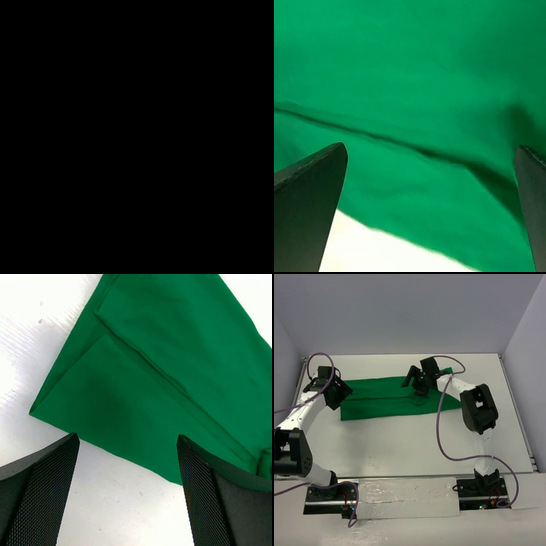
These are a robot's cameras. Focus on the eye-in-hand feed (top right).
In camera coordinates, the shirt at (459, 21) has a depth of 15.9 centimeters.
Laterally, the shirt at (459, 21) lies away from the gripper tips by 1.4 centimeters to the right.
